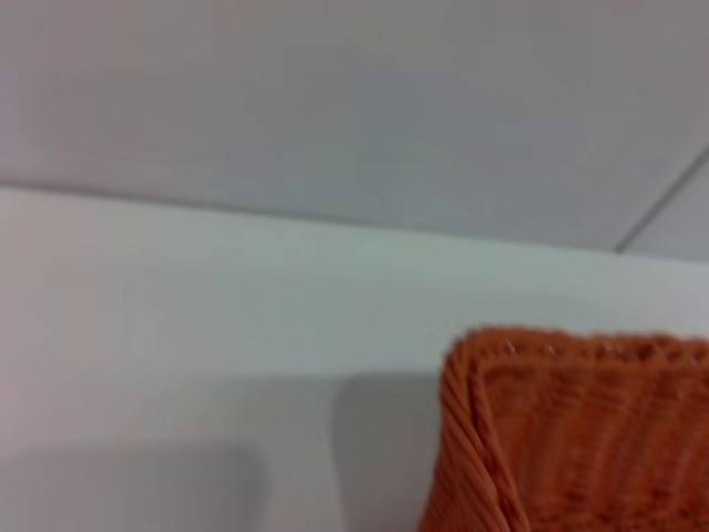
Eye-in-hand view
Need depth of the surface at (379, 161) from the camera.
It's roughly 36.6 centimetres from the lens.
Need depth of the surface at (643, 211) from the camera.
It's roughly 43.7 centimetres from the lens.
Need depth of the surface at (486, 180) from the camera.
It's roughly 39.0 centimetres from the lens.
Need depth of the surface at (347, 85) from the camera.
It's roughly 32.5 centimetres from the lens.
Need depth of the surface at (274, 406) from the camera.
It's roughly 30.8 centimetres from the lens.
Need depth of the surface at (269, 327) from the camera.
It's roughly 33.5 centimetres from the lens.
